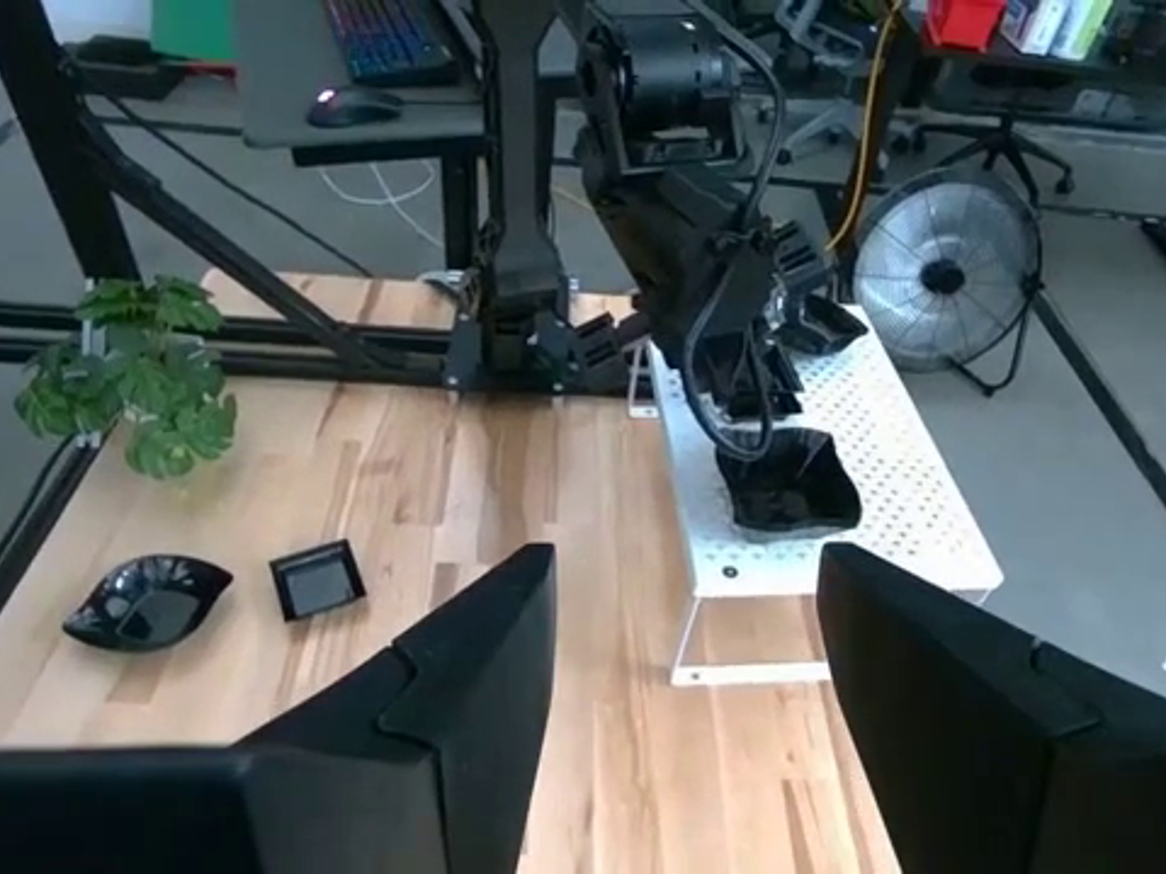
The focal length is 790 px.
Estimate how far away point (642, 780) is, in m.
0.552
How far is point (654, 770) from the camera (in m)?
0.557
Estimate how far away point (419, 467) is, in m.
0.739
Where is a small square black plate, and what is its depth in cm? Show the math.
Position in the image: (314, 574)
Edge pixels: (278, 592), (354, 567)
Size in the image = sqrt((354 - 278)**2 + (592 - 567)**2) = 80 px
Real size ~ 6.0 cm
Depth = focal length * real size / size in the image = 790 * 6.0 / 80 = 59.2 cm
